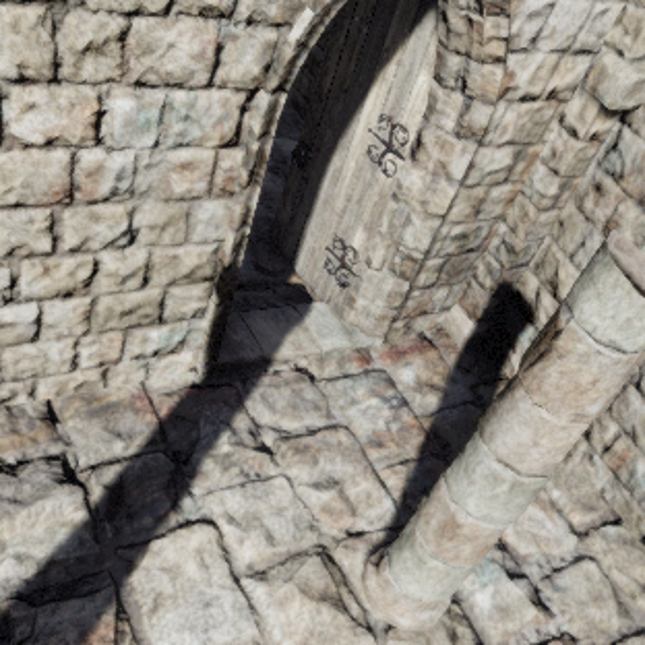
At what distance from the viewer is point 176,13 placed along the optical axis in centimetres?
432

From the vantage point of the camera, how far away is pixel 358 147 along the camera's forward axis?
6787 mm

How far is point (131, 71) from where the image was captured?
4.42m

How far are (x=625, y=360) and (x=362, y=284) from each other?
13.4 feet

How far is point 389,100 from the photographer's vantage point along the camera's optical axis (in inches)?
251

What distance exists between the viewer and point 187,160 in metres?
4.99

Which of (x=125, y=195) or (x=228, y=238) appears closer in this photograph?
(x=125, y=195)

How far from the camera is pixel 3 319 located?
5.16 m

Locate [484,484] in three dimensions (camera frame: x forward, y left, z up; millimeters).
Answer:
(3932, -1002, -1011)

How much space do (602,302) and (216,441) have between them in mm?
3826

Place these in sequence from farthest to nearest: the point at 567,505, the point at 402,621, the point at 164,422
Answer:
the point at 567,505
the point at 164,422
the point at 402,621

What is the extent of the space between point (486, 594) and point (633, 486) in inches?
80.5

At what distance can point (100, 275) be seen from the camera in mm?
5305

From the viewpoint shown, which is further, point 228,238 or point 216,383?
point 216,383

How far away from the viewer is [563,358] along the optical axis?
131 inches

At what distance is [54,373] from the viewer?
5.75m

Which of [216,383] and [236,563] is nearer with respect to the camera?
[236,563]

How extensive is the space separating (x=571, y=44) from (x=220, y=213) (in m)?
3.27

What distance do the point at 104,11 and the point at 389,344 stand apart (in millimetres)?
4458

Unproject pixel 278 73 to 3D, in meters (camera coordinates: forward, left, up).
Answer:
(4.77, 0.29, 1.63)

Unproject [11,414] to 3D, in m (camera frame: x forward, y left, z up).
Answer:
(5.68, 2.64, -0.82)

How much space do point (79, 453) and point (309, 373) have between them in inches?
94.9

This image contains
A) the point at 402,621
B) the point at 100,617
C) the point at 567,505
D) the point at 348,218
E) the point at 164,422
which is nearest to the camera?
the point at 100,617
